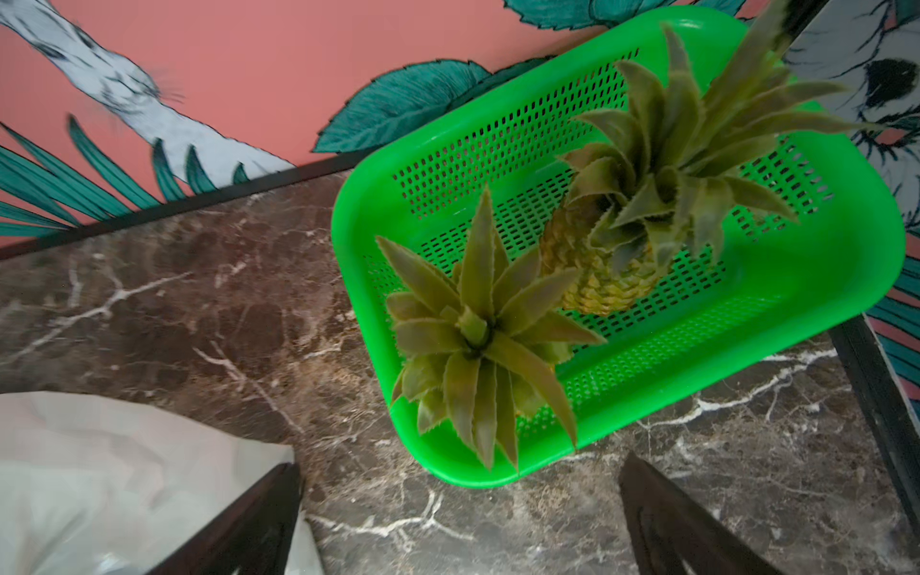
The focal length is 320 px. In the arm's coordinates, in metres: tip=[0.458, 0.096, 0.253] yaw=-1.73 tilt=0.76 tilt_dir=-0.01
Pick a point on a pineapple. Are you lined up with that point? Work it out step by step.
Pineapple: pixel (483, 338)
Where the gripper would land if lowered straight down: (469, 457)
Error right in the picture ≈ 0.006 m
Error up in the picture ≈ 0.044 m
Picture right, in the arm's axes = (cos(yaw), sin(yaw)) = (cos(-1.73), sin(-1.73)) = (-0.159, -0.987)
Picture up, in the arm's axes = (-sin(yaw), cos(yaw)) = (0.987, -0.159)
Move = error right × picture right + error up × picture up = 0.006 × (-0.159, -0.987) + 0.044 × (0.987, -0.159) = (0.042, -0.013) m
Goal = tip + move = (0.458, 0.096) + (0.042, -0.013) = (0.500, 0.083) m
Distance to move = √(0.042² + (-0.013)²) = 0.044 m
Lined up (within 0.02 m)? 0.044 ≥ 0.02, so no
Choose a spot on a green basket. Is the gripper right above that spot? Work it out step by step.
Green basket: pixel (793, 278)
Where the gripper would land if lowered straight down: (469, 457)
Error right in the picture ≈ 0.245 m
Error up in the picture ≈ 0.108 m
Picture right, in the arm's axes = (cos(yaw), sin(yaw)) = (cos(-1.73), sin(-1.73)) = (-0.159, -0.987)
Picture up, in the arm's axes = (-sin(yaw), cos(yaw)) = (0.987, -0.159)
Move = error right × picture right + error up × picture up = 0.245 × (-0.159, -0.987) + 0.108 × (0.987, -0.159) = (0.068, -0.259) m
Goal = tip + move = (0.458, 0.096) + (0.068, -0.259) = (0.526, -0.163) m
Distance to move = √(0.068² + (-0.259)²) = 0.268 m
Lined up (within 0.02 m)? 0.268 ≥ 0.02, so no
